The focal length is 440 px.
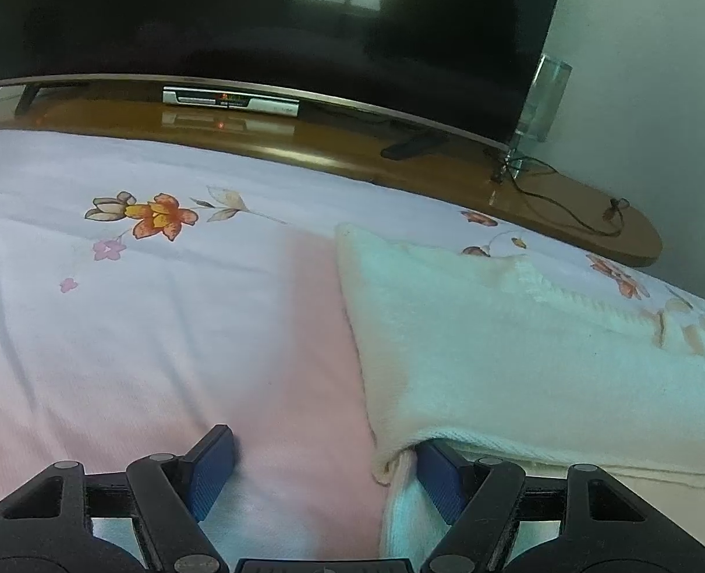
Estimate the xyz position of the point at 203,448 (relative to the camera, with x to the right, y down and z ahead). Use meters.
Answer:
(-0.043, 0.046, 0.113)

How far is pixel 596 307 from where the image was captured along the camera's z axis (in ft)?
0.94

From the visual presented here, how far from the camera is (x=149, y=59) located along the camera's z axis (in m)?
0.70

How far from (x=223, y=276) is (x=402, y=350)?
0.316 ft

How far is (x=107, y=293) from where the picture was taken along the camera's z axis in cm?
18.0

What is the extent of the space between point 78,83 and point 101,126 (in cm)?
23.5

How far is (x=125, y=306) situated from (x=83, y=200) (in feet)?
0.39

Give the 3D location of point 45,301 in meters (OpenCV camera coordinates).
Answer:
(-0.141, 0.003, 0.165)

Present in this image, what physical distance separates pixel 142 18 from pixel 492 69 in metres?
0.65

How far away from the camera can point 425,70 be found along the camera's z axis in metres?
0.70

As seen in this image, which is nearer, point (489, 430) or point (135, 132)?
point (489, 430)

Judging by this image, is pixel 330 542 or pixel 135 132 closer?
pixel 330 542

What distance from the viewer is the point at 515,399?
18.0 cm

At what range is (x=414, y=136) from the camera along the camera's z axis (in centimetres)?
80.0

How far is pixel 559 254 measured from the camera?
1.155 ft

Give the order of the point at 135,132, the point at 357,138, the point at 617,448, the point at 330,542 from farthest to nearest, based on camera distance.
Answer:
the point at 357,138 > the point at 135,132 > the point at 617,448 > the point at 330,542

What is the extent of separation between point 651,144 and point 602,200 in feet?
0.85

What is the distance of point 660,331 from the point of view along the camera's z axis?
297mm

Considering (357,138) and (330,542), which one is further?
(357,138)

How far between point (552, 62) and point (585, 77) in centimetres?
19.1

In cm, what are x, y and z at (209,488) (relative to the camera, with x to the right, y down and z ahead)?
(-4.1, 5.8, 11.1)

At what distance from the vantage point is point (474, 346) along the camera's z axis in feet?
0.66

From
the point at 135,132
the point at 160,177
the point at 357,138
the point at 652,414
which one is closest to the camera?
the point at 652,414
